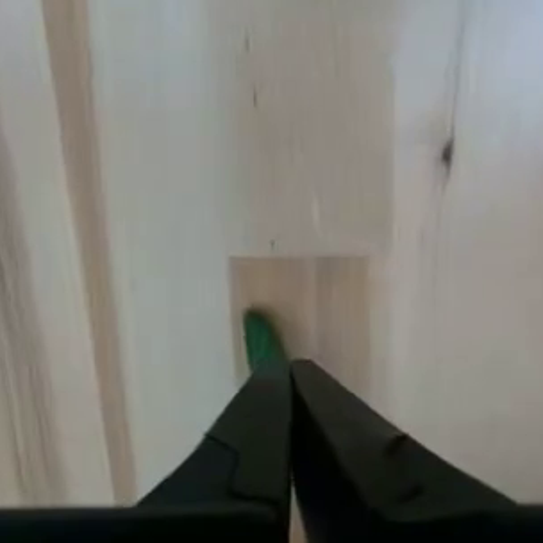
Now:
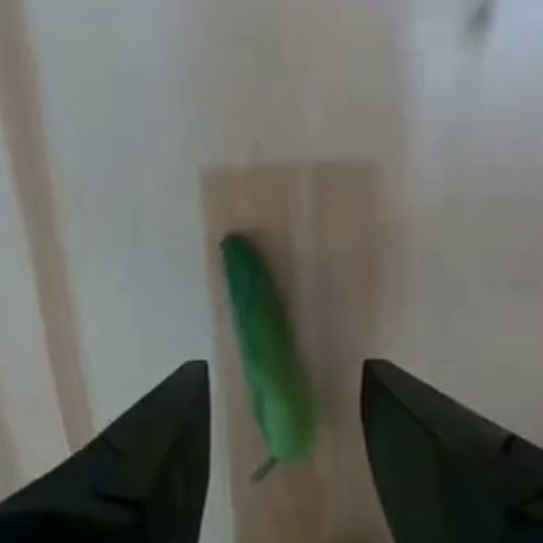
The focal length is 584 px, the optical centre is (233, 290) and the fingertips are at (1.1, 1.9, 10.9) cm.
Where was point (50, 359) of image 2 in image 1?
[101, 409]
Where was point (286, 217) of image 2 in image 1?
[296, 296]
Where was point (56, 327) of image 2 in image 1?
[107, 382]
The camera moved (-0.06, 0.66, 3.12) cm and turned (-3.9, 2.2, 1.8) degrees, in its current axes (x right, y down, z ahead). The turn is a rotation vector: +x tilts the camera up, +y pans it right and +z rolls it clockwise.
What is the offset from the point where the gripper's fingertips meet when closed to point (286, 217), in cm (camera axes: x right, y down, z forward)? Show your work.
Same point in image 1: (296, 296)
Lens distortion: small
Without the rotation = (296, 296) rotated by (3.9, -2.2, -1.8) degrees = (273, 255)
Shift in y = 255 - 217 = 38 px
Pixels from centre = 255 - 290 = -35 px
Depth = (focal length * move down - pixels from centre * move ahead) / shift = (584 * 0.66 - (-35) * 3.12) / 38 = (385.44 - (-109.2)) / 38 = 494.64 / 38 = 13.0 cm
Right of the camera = (x - centre x) * depth / focal length = (286 - 233) * 13.0 / 584 = 1.2 cm
Down from the camera = (y - centre y) * depth / focal length = (217 - 290) * 13.0 / 584 = -1.6 cm
Offset = (right, down, depth) - fingertips = (1.2, -1.6, 13.0) - (1.1, 1.9, 10.9) = (0.1, -3.5, 2.1) cm
Would closing now pinch that exact spot? no
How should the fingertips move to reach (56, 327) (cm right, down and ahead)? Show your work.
Same point in image 1: (107, 382)
Lens distortion: small
Without the rotation = (107, 382) rotated by (3.9, -2.2, -1.8) degrees = (87, 347)
Shift in x = 87 - 56 = 31 px
Pixels from centre = 87 - 233 = -146 px
Depth = (focal length * move right - pixels from centre * move ahead) / shift = (584 * (-0.06) - (-146) * 3.12) / 31 = (-35.04 - (-455.52)) / 31 = 420.48 / 31 = 13.6 cm
Right of the camera = (x - centre x) * depth / focal length = (56 - 233) * 13.6 / 584 = -4.1 cm
Down from the camera = (y - centre y) * depth / focal length = (327 - 290) * 13.6 / 584 = 0.9 cm
Offset = (right, down, depth) - fingertips = (-4.1, 0.9, 13.6) - (1.1, 1.9, 10.9) = (-5.2, -1.0, 2.7) cm
Would closing now pinch that exact spot? no
